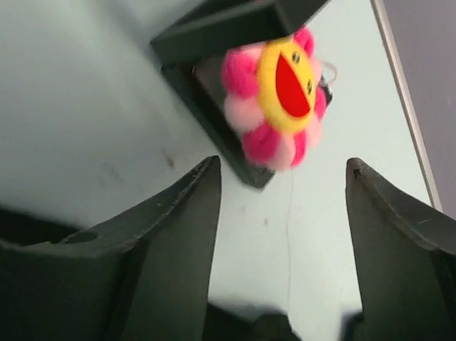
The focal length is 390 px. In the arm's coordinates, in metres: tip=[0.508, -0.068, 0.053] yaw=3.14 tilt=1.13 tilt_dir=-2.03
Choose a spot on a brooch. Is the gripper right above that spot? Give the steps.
Brooch: pixel (277, 94)
Where the gripper would land: (260, 164)
Error right in the image ≈ 0.002 m
Error up in the image ≈ 0.027 m
Image right, in the arm's axes = (cos(yaw), sin(yaw)) = (cos(3.14), sin(3.14)) = (-1.000, 0.002)
Image up, in the arm's axes = (-sin(yaw), cos(yaw)) = (-0.002, -1.000)
Move = error right × image right + error up × image up = 0.002 × (-1.000, 0.002) + 0.027 × (-0.002, -1.000) = (-0.002, -0.027) m
Target = tip + move = (0.508, -0.068) + (-0.002, -0.027) = (0.506, -0.095) m
Distance to move = √((-0.002)² + (-0.027)²) = 0.027 m
Lined up (within 0.02 m)? 0.027 ≥ 0.02, so no
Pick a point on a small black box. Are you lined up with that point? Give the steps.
Small black box: pixel (201, 109)
Where the gripper would land: (260, 164)
Error right in the image ≈ -0.020 m
Error up in the image ≈ 0.022 m
Image right, in the arm's axes = (cos(yaw), sin(yaw)) = (cos(3.14), sin(3.14)) = (-1.000, 0.002)
Image up, in the arm's axes = (-sin(yaw), cos(yaw)) = (-0.002, -1.000)
Move = error right × image right + error up × image up = -0.020 × (-1.000, 0.002) + 0.022 × (-0.002, -1.000) = (0.020, -0.022) m
Target = tip + move = (0.508, -0.068) + (0.020, -0.022) = (0.528, -0.090) m
Distance to move = √(0.020² + (-0.022)²) = 0.030 m
Lined up (within 0.02 m)? 0.030 ≥ 0.02, so no
